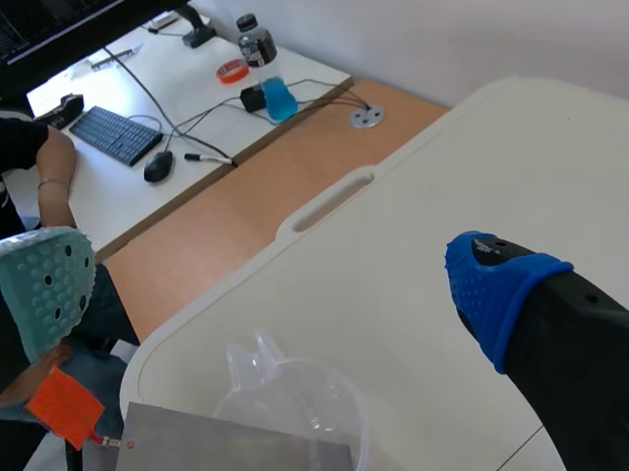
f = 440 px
In this image, the depth of the plate at <225, 461> is roughly 9.1 inches.
Of the spot at <498, 406> and the spot at <214, 219>, the lower depth value goes to the spot at <498, 406>.
Given the spot at <181, 147> and the spot at <154, 262>, the farther one from the lens is the spot at <181, 147>.
Along the camera's viewing axis, the spot at <457, 84> is 31.0 inches out.
The photo places the spot at <212, 460> at a depth of 9.0 inches.
The distance from the camera to the spot at <475, 55> is 28.0 inches.
